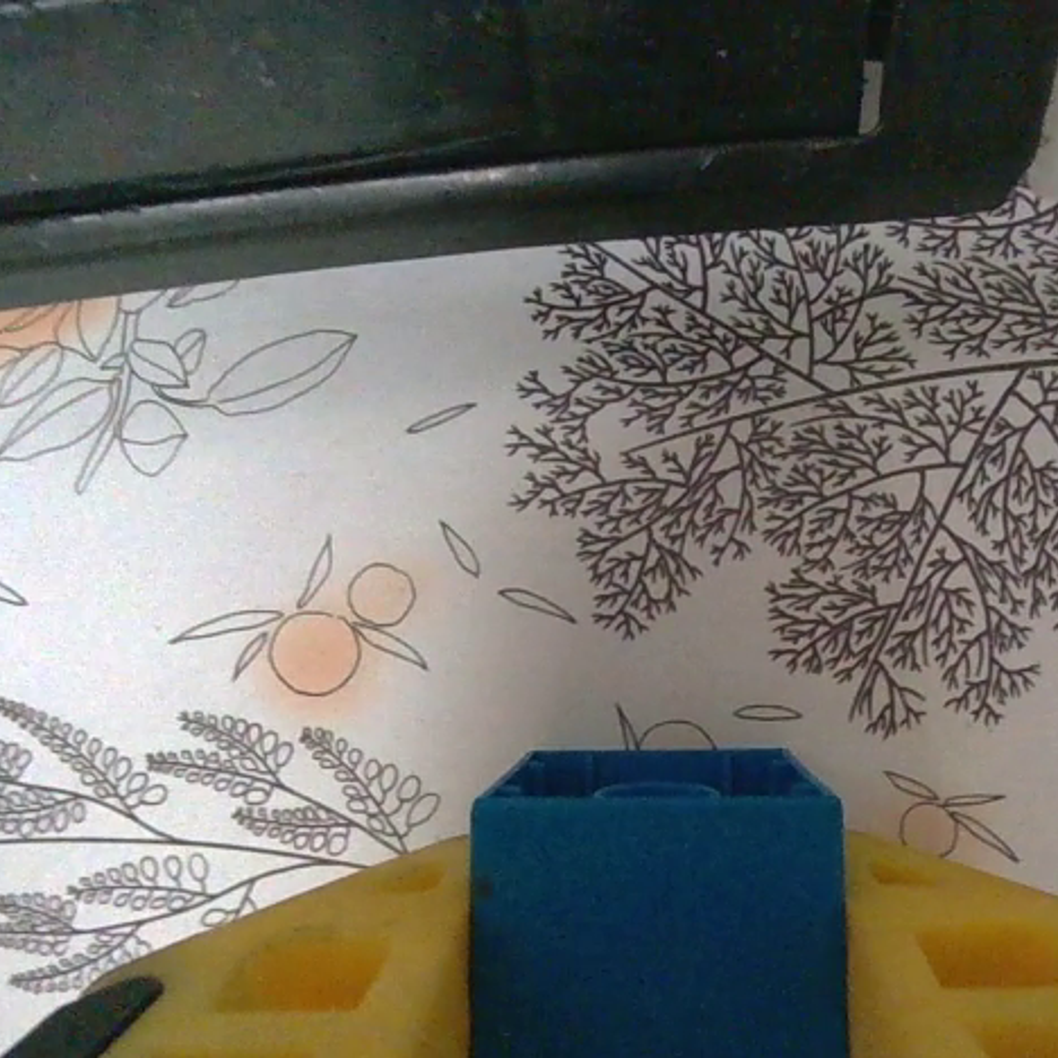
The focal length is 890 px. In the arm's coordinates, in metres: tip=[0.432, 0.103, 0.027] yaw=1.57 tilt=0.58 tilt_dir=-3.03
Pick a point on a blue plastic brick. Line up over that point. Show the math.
Blue plastic brick: pixel (656, 882)
Spot straight below the gripper: (655, 878)
Error right in the picture ≈ 0.002 m
Error up in the picture ≈ 0.004 m
Picture right, in the arm's axes = (cos(yaw), sin(yaw)) = (cos(1.57), sin(1.57)) = (0.001, 1.000)
Picture up, in the arm's axes = (-sin(yaw), cos(yaw)) = (-1.000, 0.001)
Move = error right · picture right + error up · picture up = 0.002 · (0.001, 1.000) + 0.004 · (-1.000, 0.001) = (-0.004, 0.002) m
Target = tip + move = (0.432, 0.103) + (-0.004, 0.002) = (0.428, 0.105) m
Distance to move = √((-0.004)² + 0.002²) = 0.004 m
Lined up before moving (within 0.02 m)? 0.004 < 0.02, so yes
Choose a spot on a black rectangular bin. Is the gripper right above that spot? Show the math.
Black rectangular bin: pixel (435, 136)
Spot straight below the gripper: (655, 878)
Error right in the picture ≈ -0.017 m
Error up in the picture ≈ 0.070 m
Picture right, in the arm's axes = (cos(yaw), sin(yaw)) = (cos(1.57), sin(1.57)) = (0.001, 1.000)
Picture up, in the arm's axes = (-sin(yaw), cos(yaw)) = (-1.000, 0.001)
Move = error right · picture right + error up · picture up = -0.017 · (0.001, 1.000) + 0.070 · (-1.000, 0.001) = (-0.070, -0.017) m
Target = tip + move = (0.432, 0.103) + (-0.070, -0.017) = (0.362, 0.086) m
Distance to move = √((-0.070)² + (-0.017)²) = 0.072 m
Lined up (within 0.02 m)? 0.072 ≥ 0.02, so no
